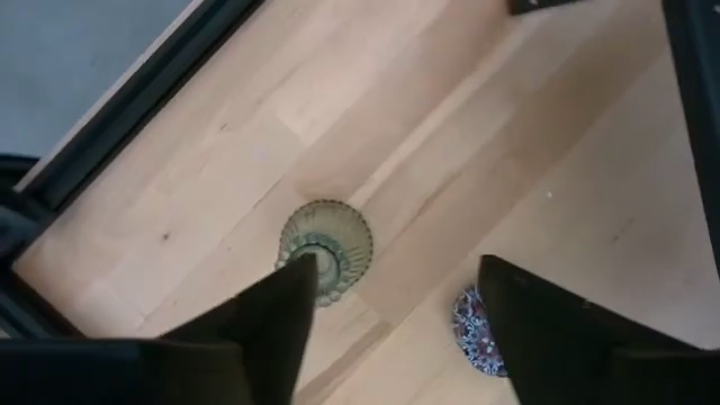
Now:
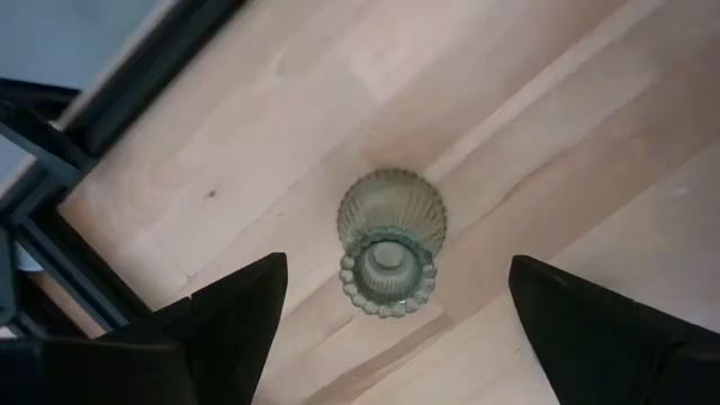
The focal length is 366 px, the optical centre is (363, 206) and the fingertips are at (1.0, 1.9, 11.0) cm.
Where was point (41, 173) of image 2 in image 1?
[2, 230]
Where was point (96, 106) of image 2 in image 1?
[54, 167]
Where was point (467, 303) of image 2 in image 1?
[400, 308]
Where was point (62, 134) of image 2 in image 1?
[23, 195]
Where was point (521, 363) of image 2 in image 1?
[451, 359]
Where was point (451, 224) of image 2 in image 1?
[376, 242]
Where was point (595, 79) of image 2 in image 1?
[471, 116]
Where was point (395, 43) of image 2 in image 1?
[316, 97]
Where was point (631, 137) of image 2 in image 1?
[504, 158]
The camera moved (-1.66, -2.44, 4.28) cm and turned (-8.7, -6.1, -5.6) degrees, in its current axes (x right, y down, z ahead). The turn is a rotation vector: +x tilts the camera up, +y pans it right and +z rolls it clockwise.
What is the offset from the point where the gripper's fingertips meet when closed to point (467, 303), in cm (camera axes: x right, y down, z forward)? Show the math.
In image 1: (400, 308)
Lens distortion: small
With the camera's turn undone = (400, 308) rotated by (8.7, 6.1, 5.6) degrees = (431, 256)
Disparity in y = 256 - 303 = -47 px
Pixels from centre = 256 - 206 = 50 px
Depth = (focal length × move down - pixels from centre × move ahead) / disparity = (366 × (-2.44) - 50 × 4.28) / (-47) = (-893.04 - 214) / (-47) = -1107.04 / (-47) = 23.6 cm
Right of the camera = (x - centre x) × depth / focal length = (467 - 363) × 23.6 / 366 = 6.7 cm
Down from the camera = (y - centre y) × depth / focal length = (303 - 206) × 23.6 / 366 = 6.3 cm
Offset = (right, down, depth) - fingertips = (6.7, 6.3, 23.6) - (1.0, 1.9, 11.0) = (5.7, 4.4, 12.6) cm
Between the fingers? no
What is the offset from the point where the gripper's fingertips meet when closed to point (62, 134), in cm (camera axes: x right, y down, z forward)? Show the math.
In image 1: (23, 195)
Lens distortion: small
With the camera's turn undone = (23, 195) rotated by (8.7, 6.1, 5.6) degrees = (88, 113)
Disparity in x = 88 - 62 = 26 px
Pixels from centre = 88 - 363 = -275 px
Depth = (focal length × move right - pixels from centre × move ahead) / disparity = (366 × (-1.66) - (-275) × 4.28) / 26 = (-607.56 - (-1177)) / 26 = 569.44 / 26 = 21.9 cm
Right of the camera ≈ -18.3 cm
Down from the camera ≈ -4.4 cm
Offset = (right, down, depth) - fingertips = (-18.3, -4.4, 21.9) - (1.0, 1.9, 11.0) = (-19.3, -6.3, 10.9) cm
Between the fingers? no
